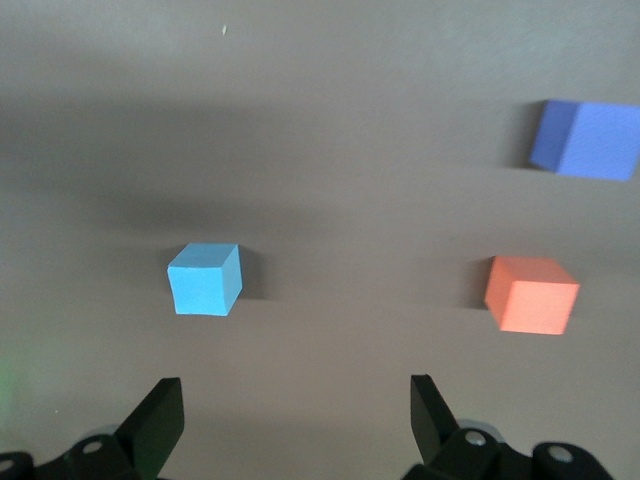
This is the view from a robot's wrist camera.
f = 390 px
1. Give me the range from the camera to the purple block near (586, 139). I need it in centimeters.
around 32.0 cm
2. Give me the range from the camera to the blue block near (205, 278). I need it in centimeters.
around 40.6 cm
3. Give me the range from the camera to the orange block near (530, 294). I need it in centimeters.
around 38.2 cm
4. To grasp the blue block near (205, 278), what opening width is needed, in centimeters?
around 8.4 cm
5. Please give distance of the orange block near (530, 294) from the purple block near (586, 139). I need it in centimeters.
around 15.2 cm
